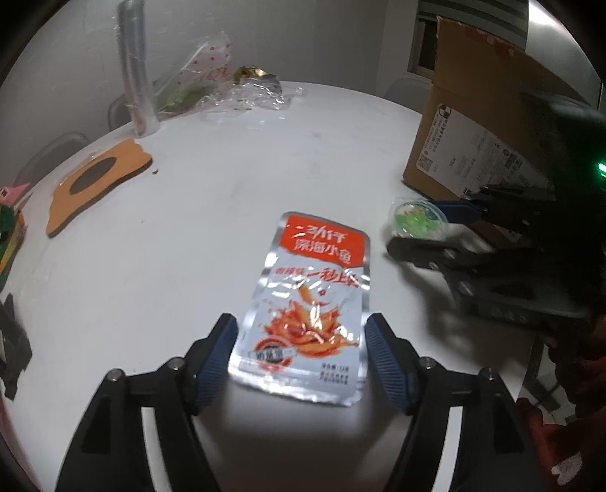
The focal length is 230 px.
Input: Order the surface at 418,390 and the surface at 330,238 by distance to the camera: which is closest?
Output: the surface at 418,390
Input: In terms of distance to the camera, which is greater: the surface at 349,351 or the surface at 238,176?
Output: the surface at 238,176
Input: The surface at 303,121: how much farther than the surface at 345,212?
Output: 14.1 cm
